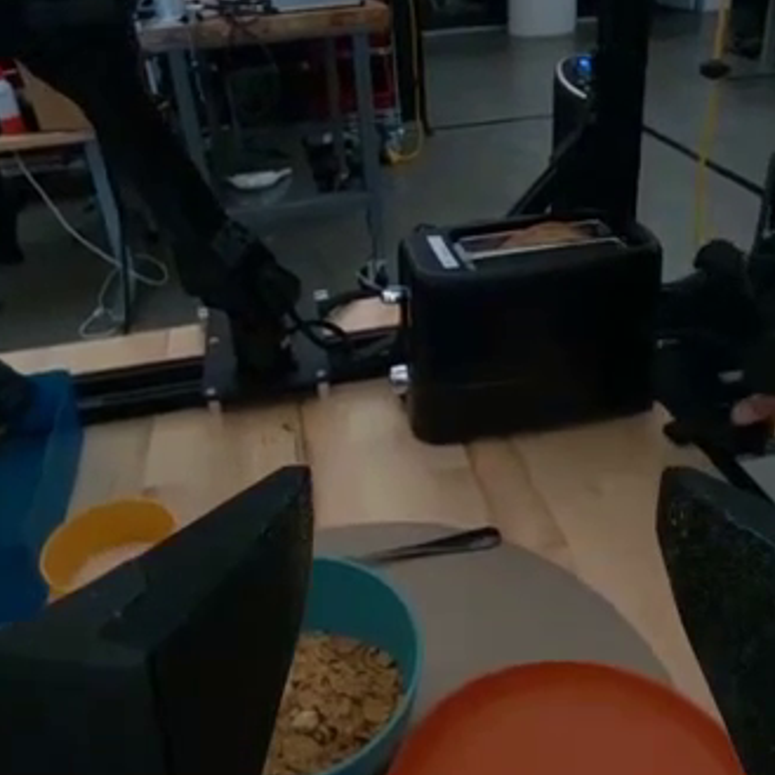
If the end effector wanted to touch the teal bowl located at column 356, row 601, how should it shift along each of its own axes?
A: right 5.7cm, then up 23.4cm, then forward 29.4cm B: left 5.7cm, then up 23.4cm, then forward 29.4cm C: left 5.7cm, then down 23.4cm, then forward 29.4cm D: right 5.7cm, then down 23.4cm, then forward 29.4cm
C

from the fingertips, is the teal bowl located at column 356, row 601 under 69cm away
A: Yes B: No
A

